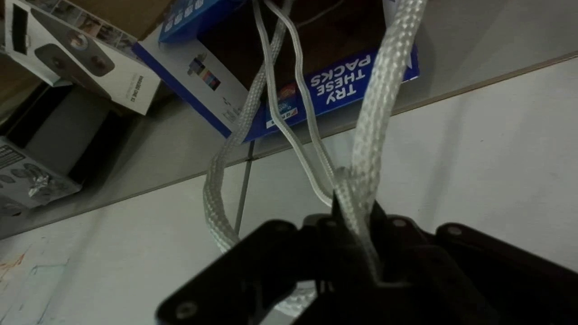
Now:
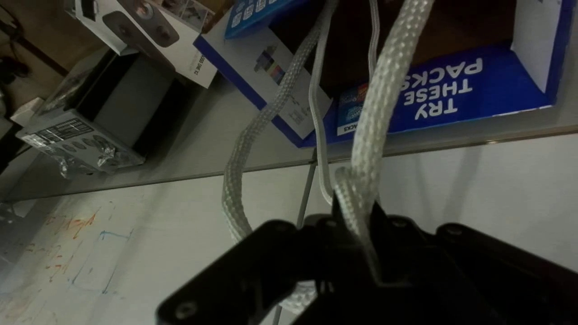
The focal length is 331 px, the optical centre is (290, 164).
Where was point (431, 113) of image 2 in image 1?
[337, 97]
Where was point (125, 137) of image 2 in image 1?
[59, 165]
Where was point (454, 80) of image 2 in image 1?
[352, 72]
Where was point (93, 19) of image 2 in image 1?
[24, 53]
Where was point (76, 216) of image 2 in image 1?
[2, 260]
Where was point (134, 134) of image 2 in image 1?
[69, 162]
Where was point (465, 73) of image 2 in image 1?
[359, 66]
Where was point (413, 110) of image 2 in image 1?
[325, 97]
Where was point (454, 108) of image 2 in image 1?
[354, 90]
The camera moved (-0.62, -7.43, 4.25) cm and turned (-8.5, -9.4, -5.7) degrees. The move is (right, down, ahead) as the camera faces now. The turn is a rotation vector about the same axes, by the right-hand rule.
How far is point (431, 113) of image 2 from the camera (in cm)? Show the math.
Same point in image 1: (337, 97)
Lens distortion: small
Without the rotation = (337, 97) rotated by (8.5, 9.4, 5.7) degrees = (407, 48)
Shift in y = 48 − 113 = -65 px
Pixels from centre = 48 − 164 = -116 px
Depth = (focal length × move down − pixels from centre × move ahead) / shift = (331 × (-7.43) − (-116) × 4.25) / (-65) = (-2459.33 − (-493)) / (-65) = -1966.33 / (-65) = 30.3 cm
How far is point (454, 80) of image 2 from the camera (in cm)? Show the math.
Same point in image 1: (352, 72)
Lens distortion: small
Without the rotation = (352, 72) rotated by (8.5, 9.4, 5.7) degrees = (428, 21)
Shift in y = 21 − 80 = -59 px
Pixels from centre = 21 − 164 = -143 px
Depth = (focal length × move down − pixels from centre × move ahead) / shift = (331 × (-7.43) − (-143) × 4.25) / (-59) = (-2459.33 − (-607.75)) / (-59) = -1851.58 / (-59) = 31.4 cm
